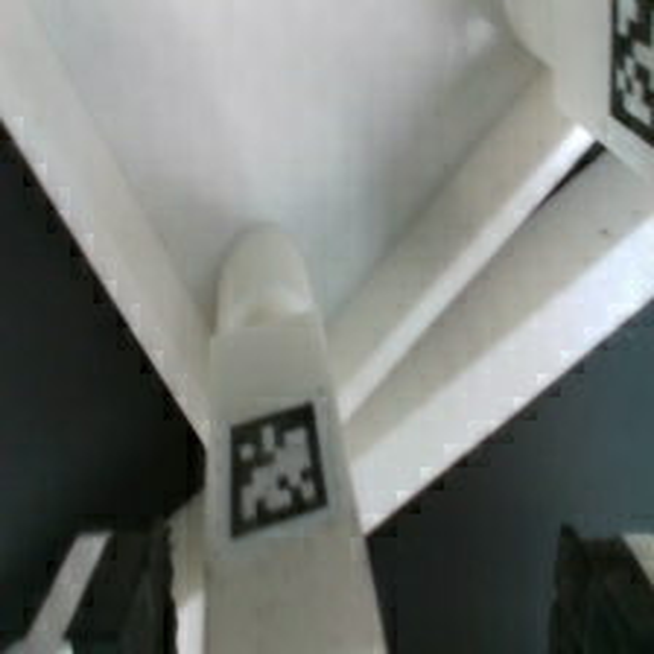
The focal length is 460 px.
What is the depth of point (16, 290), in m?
0.148
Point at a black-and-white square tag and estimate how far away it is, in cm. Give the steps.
Location: (275, 459)
Endpoints: (231, 475), (321, 466)
Size in pixels = √((321 - 231)² + (475 - 466)²) = 90 px
True size ≈ 2.0 cm
Depth = focal length · true size / size in pixels = 460 · 2.0 / 90 = 10.2 cm
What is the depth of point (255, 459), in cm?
10.2
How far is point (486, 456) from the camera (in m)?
0.216
